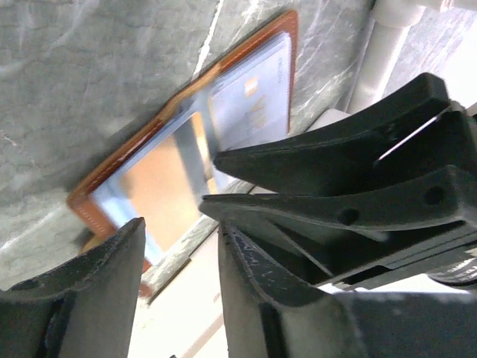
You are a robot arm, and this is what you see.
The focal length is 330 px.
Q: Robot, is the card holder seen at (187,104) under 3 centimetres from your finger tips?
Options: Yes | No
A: No
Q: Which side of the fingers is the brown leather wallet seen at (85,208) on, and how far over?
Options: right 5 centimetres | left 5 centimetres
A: left 5 centimetres
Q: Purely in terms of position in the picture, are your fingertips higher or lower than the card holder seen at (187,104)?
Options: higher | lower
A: lower
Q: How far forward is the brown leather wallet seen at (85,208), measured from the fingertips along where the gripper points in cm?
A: 1 centimetre
